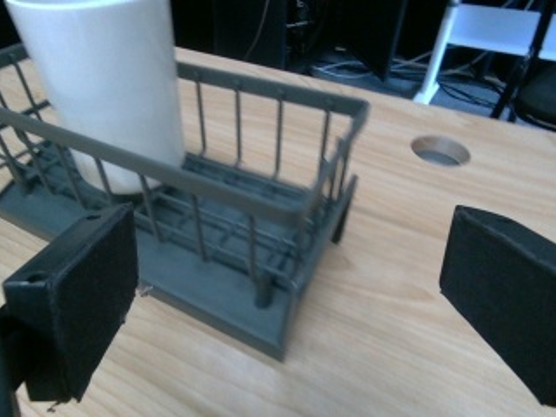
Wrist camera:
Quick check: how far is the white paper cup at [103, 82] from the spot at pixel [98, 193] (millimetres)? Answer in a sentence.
From the white paper cup at [103, 82] to the spot at pixel [98, 193] it is 100 millimeters.
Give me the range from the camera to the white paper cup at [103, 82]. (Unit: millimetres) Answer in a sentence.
From the lens, the white paper cup at [103, 82] is about 164 millimeters away.
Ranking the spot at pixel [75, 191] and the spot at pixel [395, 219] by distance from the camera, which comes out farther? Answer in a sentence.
Checking the spot at pixel [75, 191] against the spot at pixel [395, 219], the farther from the camera turns out to be the spot at pixel [395, 219].
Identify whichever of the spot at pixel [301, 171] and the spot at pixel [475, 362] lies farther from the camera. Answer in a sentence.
Of the spot at pixel [301, 171] and the spot at pixel [475, 362], the one with the larger depth is the spot at pixel [301, 171].
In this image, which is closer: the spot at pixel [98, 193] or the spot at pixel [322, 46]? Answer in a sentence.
For the spot at pixel [98, 193] versus the spot at pixel [322, 46], closer to the camera is the spot at pixel [98, 193].
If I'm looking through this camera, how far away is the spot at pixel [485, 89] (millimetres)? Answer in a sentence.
The estimated depth of the spot at pixel [485, 89] from the camera is 1836 millimeters.
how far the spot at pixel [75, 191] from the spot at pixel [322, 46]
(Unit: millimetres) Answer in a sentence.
The spot at pixel [75, 191] and the spot at pixel [322, 46] are 1917 millimeters apart.
